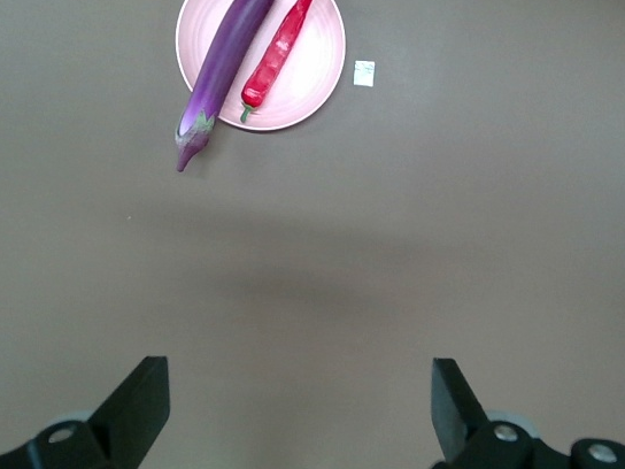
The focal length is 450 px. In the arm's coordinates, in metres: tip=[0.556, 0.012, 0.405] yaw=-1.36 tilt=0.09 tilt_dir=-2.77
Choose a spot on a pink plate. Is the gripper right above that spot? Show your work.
Pink plate: pixel (321, 74)
Where the gripper would land: (317, 192)
Error right in the picture: about 0.008 m
Error up in the picture: about 0.146 m
Picture right, in the arm's axes = (cos(yaw), sin(yaw)) = (cos(-1.36), sin(-1.36)) = (0.209, -0.978)
Picture up, in the arm's axes = (-sin(yaw), cos(yaw)) = (0.978, 0.209)
Move = error right * picture right + error up * picture up = 0.008 * (0.209, -0.978) + 0.146 * (0.978, 0.209) = (0.144, 0.023) m
New position = tip + move = (0.556, 0.012) + (0.144, 0.023) = (0.700, 0.035) m
Length of the move = sqrt(0.144^2 + 0.023^2) = 0.146 m
Lined up (within 0.02 m)? 0.146 >= 0.02, so no
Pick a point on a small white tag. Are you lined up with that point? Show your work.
Small white tag: pixel (364, 72)
Where the gripper would land: (317, 192)
Error right in the picture: about 0.062 m
Error up in the picture: about 0.147 m
Picture right, in the arm's axes = (cos(yaw), sin(yaw)) = (cos(-1.36), sin(-1.36)) = (0.209, -0.978)
Picture up, in the arm's axes = (-sin(yaw), cos(yaw)) = (0.978, 0.209)
Move = error right * picture right + error up * picture up = 0.062 * (0.209, -0.978) + 0.147 * (0.978, 0.209) = (0.157, -0.030) m
New position = tip + move = (0.556, 0.012) + (0.157, -0.030) = (0.713, -0.018) m
Length of the move = sqrt(0.157^2 + (-0.030)^2) = 0.160 m
Lined up (within 0.02 m)? 0.160 >= 0.02, so no
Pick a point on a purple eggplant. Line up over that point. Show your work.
Purple eggplant: pixel (226, 50)
Where the gripper would land: (317, 192)
Error right in the picture: about -0.097 m
Error up in the picture: about 0.171 m
Picture right, in the arm's axes = (cos(yaw), sin(yaw)) = (cos(-1.36), sin(-1.36)) = (0.209, -0.978)
Picture up, in the arm's axes = (-sin(yaw), cos(yaw)) = (0.978, 0.209)
Move = error right * picture right + error up * picture up = -0.097 * (0.209, -0.978) + 0.171 * (0.978, 0.209) = (0.147, 0.131) m
New position = tip + move = (0.556, 0.012) + (0.147, 0.131) = (0.703, 0.143) m
Length of the move = sqrt(0.147^2 + 0.131^2) = 0.197 m
Already lined up (within 0.02 m)? 0.197 >= 0.02, so no
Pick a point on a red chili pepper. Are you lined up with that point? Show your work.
Red chili pepper: pixel (280, 46)
Where the gripper would land: (317, 192)
Error right in the picture: about -0.039 m
Error up in the picture: about 0.178 m
Picture right, in the arm's axes = (cos(yaw), sin(yaw)) = (cos(-1.36), sin(-1.36)) = (0.209, -0.978)
Picture up, in the arm's axes = (-sin(yaw), cos(yaw)) = (0.978, 0.209)
Move = error right * picture right + error up * picture up = -0.039 * (0.209, -0.978) + 0.178 * (0.978, 0.209) = (0.166, 0.075) m
New position = tip + move = (0.556, 0.012) + (0.166, 0.075) = (0.722, 0.087) m
Length of the move = sqrt(0.166^2 + 0.075^2) = 0.182 m
Lined up (within 0.02 m)? 0.182 >= 0.02, so no
